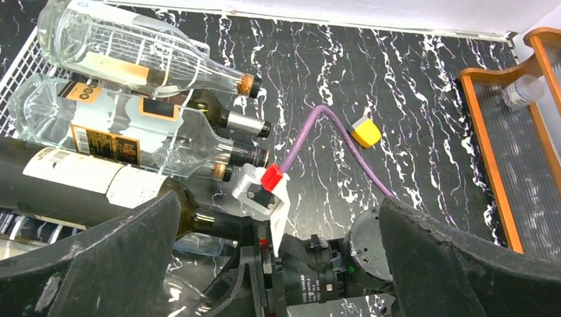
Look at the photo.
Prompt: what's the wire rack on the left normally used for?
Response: holding bottles

Prompt: Is the surface at x=474, y=190 less than 10 inches from the camera?
Response: no

Prompt: How far away from the viewer does the white label at pixel x=74, y=169 sit? Round it.
Response: 13 inches

Prompt: Depth estimate for the surface at x=291, y=22, please. Round it.
Response: 28 inches

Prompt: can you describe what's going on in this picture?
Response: several glass bottles are lying on their sides in a wire rack on a black marble-patterned surface. a robot gripper with a purple cable reaches in from the bottom, and an orange-framed rack or tray stands on the right with a small whitish container near it.

Prompt: How far off is the surface at x=373, y=99 from whoever took this picture? Round it.
Response: 27 inches

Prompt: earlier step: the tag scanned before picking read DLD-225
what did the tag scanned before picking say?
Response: the tag read DLD-225.

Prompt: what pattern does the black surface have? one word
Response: marble

